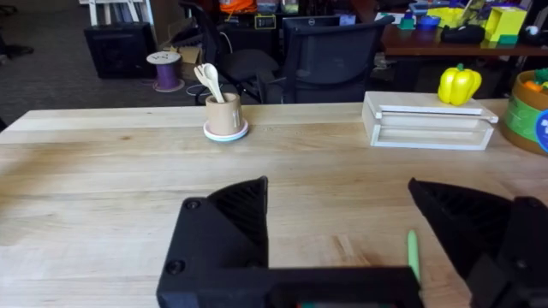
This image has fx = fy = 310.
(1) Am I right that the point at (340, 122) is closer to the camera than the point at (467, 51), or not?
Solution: yes
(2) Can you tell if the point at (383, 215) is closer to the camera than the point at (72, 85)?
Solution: yes
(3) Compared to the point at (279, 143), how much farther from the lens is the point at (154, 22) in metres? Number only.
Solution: 2.743
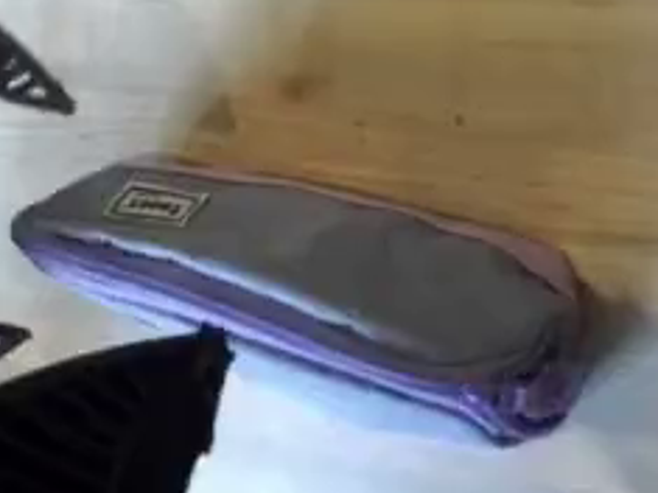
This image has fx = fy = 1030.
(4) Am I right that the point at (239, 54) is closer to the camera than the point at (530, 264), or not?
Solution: no
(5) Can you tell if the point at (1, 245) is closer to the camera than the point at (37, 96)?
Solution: no
